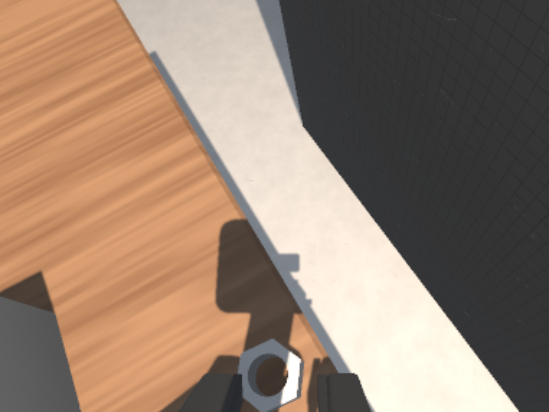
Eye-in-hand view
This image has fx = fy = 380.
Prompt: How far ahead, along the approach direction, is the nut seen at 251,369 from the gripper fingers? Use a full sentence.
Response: Moving straight along its axis, the tool tip reaches the level of the nut seen at 251,369 after 1.2cm.

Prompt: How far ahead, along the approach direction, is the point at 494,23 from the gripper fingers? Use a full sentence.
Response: Moving straight along its axis, the tool tip reaches the level of the point at 494,23 after 31.3cm.

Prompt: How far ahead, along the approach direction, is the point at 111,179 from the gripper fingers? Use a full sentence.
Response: Moving straight along its axis, the tool tip reaches the level of the point at 111,179 after 6.9cm.

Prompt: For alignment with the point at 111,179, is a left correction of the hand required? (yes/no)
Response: yes

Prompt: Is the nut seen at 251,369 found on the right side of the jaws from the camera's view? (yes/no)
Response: no

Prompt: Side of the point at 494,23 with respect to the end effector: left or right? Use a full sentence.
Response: Relative to the gripper, the point at 494,23 is on the right.

